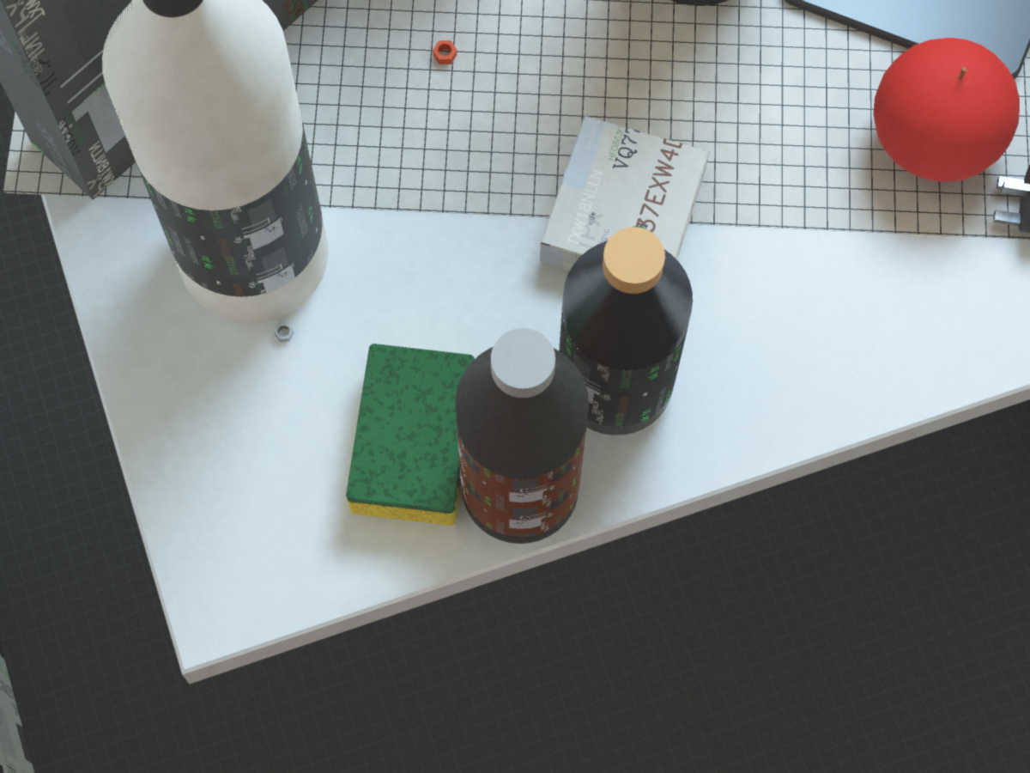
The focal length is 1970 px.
Question: Give the depth of the sponge at pixel [408, 436] relative to the camera. (Unit: cm) Tell me briefly.
Answer: About 108.9 cm.

Question: Give me the depth of the bottle at pixel [521, 437]. (Unit: cm) Answer in a sentence.
Answer: It's 95.1 cm away.

Question: Depth reading at the nut at pixel [442, 46], in cm? Tell me briefly.
Answer: Estimated at 120.2 cm.

Question: Is the point at [1013, 589] in excess of 100 cm from the lens?
Answer: Yes.

